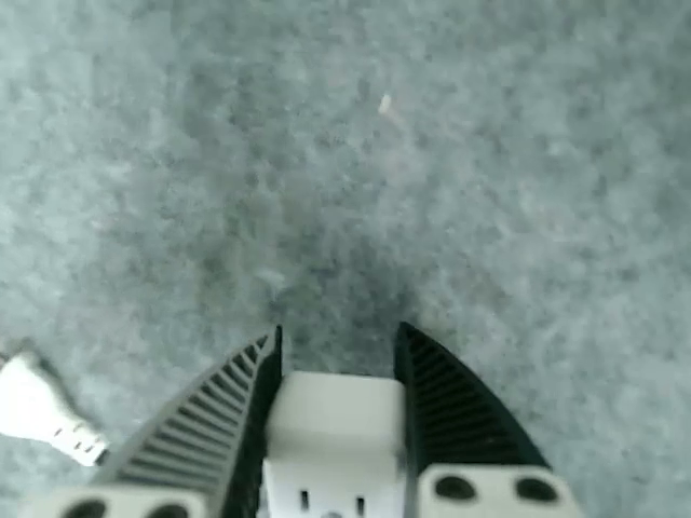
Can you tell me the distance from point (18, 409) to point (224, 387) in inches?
3.53

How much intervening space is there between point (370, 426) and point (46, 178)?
0.118 meters

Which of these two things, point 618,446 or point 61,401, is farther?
point 61,401

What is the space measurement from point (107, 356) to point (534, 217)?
0.130m

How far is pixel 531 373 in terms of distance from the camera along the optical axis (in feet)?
0.399

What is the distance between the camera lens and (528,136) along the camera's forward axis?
111 mm

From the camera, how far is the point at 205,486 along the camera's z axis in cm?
7.6

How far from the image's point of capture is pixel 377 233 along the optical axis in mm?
124

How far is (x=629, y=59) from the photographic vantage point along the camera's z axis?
104 millimetres

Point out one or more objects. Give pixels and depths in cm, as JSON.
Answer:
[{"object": "held socket", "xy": [335, 425], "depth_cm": 9.7}, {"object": "nearby plug", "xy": [37, 405], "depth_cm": 14.9}]

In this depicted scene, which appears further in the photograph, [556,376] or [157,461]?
[556,376]

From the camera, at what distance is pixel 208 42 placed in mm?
124

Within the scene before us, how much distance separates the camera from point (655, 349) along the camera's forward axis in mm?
114

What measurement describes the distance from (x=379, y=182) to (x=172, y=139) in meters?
0.058

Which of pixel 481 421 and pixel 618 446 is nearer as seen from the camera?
pixel 481 421

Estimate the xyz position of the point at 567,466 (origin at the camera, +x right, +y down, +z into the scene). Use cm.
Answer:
(5.7, 5.3, 12.4)

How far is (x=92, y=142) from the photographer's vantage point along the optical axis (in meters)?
0.138

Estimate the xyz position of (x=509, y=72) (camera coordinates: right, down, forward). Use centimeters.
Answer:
(3.7, -4.2, 11.0)
